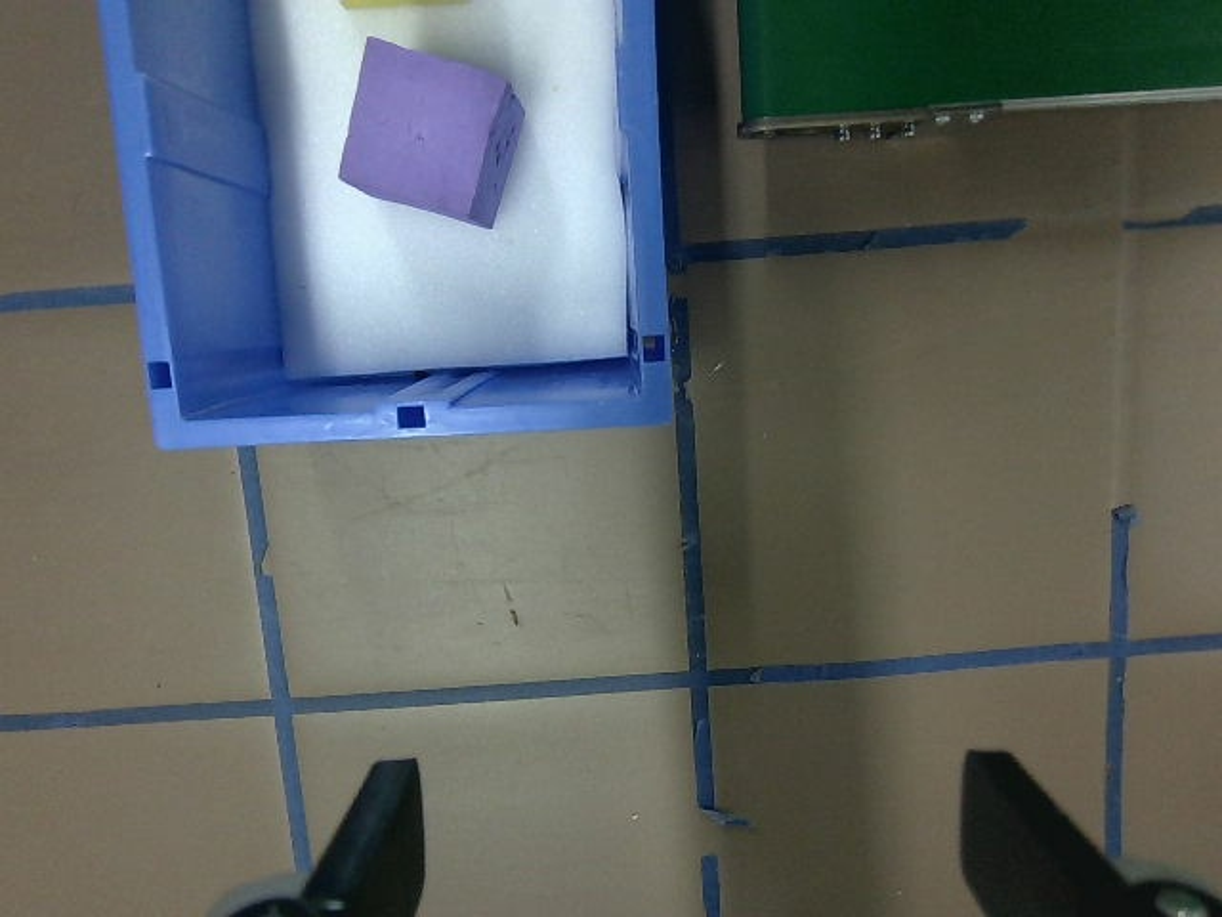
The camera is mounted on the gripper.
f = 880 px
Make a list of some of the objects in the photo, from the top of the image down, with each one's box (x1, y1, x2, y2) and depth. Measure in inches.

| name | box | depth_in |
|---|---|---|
| blue plastic bin | [99, 0, 672, 449] | 14.2 |
| green box | [739, 0, 1222, 136] | 15.1 |
| purple block | [340, 38, 525, 227] | 14.6 |

